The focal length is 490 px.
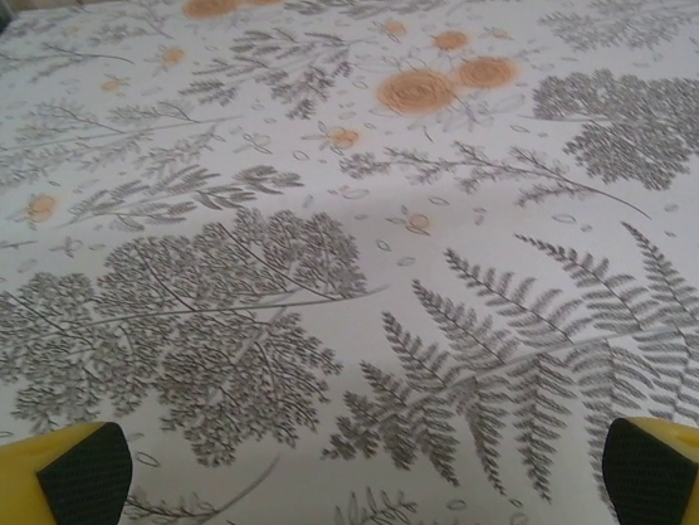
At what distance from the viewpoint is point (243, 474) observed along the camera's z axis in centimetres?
14.9

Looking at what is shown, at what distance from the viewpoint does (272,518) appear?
140 millimetres

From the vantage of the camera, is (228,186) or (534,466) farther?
(228,186)

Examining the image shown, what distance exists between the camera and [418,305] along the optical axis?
18.0cm

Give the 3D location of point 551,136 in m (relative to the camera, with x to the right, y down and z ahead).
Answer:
(0.096, -0.060, 0.231)

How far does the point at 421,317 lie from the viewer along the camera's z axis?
17.7 centimetres

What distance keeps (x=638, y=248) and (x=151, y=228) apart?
0.201 m

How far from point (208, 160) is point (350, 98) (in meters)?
0.082

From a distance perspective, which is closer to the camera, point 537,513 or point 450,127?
point 537,513

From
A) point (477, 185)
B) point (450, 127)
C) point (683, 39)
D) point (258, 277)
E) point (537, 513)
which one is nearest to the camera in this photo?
point (537, 513)

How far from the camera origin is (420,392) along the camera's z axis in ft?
0.523

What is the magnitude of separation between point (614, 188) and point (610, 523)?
0.134m

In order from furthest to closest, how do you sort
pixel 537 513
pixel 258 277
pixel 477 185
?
pixel 477 185, pixel 258 277, pixel 537 513

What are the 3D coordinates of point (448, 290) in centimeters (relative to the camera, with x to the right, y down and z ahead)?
(3.7, 1.0, 18.3)

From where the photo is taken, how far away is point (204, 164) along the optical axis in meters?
0.240

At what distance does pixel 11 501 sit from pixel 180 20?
13.54 inches

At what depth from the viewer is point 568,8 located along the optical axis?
30.3cm

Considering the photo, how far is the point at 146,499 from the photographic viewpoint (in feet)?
0.481

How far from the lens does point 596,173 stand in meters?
0.213

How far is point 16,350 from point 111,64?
0.203m

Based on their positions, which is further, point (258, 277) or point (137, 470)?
point (258, 277)

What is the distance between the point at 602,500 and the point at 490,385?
0.142 feet

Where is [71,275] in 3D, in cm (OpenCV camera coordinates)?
(-11.6, 0.5, 20.4)
